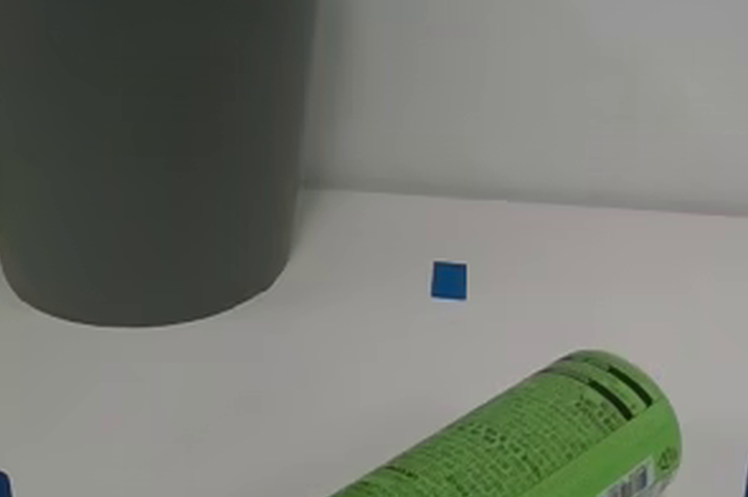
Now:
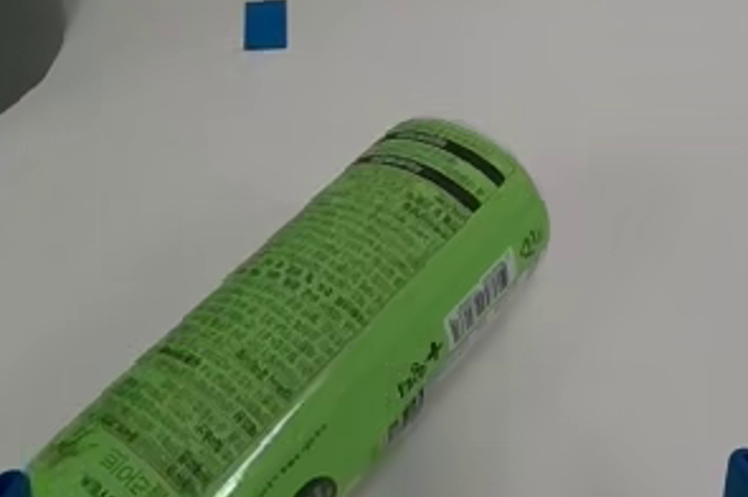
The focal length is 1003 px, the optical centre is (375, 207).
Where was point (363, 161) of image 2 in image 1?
[545, 371]
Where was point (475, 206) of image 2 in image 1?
[629, 416]
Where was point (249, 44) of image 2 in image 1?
[436, 292]
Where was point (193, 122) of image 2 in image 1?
[387, 340]
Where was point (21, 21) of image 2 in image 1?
[267, 239]
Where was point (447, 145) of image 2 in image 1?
[610, 369]
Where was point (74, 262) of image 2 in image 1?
[285, 423]
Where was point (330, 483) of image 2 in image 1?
out of view
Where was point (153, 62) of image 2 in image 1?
[357, 291]
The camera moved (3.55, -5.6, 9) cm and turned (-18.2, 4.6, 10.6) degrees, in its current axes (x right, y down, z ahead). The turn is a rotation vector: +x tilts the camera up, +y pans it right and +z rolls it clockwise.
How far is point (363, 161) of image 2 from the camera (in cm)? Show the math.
Match in image 1: (545, 371)
Lens distortion: small
With the camera's turn undone = (545, 371) rotated by (18.2, -4.6, -10.6) degrees = (461, 25)
Shift in y = 25 - 161 = -136 px
Pixels from centre = 25 - 207 = -182 px
Depth = (focal length * move down - pixels from centre * move ahead) / shift = (1003 * (-5.6) - (-182) * 9) / (-136) = (-5616.8 - (-1638)) / (-136) = -3978.8 / (-136) = 29.3 cm
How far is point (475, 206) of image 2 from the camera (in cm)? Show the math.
Match in image 1: (629, 416)
Lens distortion: small
With the camera's turn undone = (629, 416) rotated by (18.2, -4.6, -10.6) degrees = (547, 53)
Shift in y = 53 - 206 = -153 px
Pixels from centre = 53 - 207 = -154 px
Depth = (focal length * move down - pixels from centre * move ahead) / shift = (1003 * (-5.6) - (-154) * 9) / (-153) = (-5616.8 - (-1386)) / (-153) = -4230.8 / (-153) = 27.7 cm
